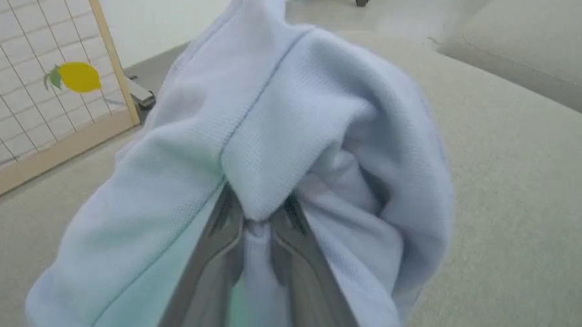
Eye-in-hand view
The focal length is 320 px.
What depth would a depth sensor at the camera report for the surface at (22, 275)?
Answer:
The surface at (22, 275) sits about 0.220 meters away.
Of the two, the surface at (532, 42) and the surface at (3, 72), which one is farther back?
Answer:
The surface at (532, 42), I'd say.
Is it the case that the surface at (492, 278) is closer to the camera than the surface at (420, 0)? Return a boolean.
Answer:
true
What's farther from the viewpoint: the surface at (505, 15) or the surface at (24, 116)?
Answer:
It's the surface at (505, 15).
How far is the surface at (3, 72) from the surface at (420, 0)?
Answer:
They're about 1.805 meters apart.
